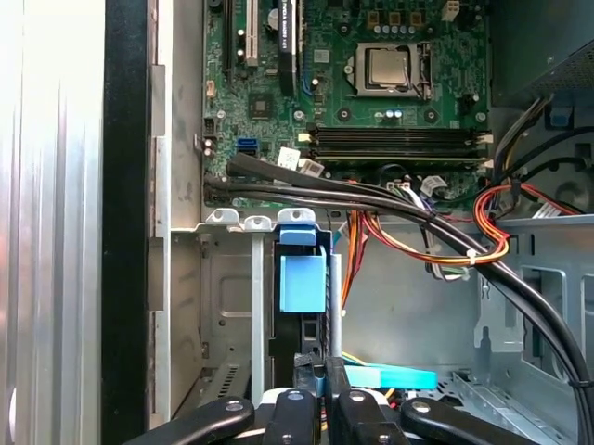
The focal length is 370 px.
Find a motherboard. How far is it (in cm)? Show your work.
Position in the image: (330, 88)
Opposite edges: (204, 99), (488, 99)
Span in pixels = 488 − 204 = 284 px
Real span ≈ 24.6 cm
Distance = focal length × real span ÷ span in pixels = 370 × 24.6 ÷ 284 = 32.0 cm
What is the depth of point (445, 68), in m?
0.32
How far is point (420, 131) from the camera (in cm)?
30.9
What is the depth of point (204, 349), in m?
0.32
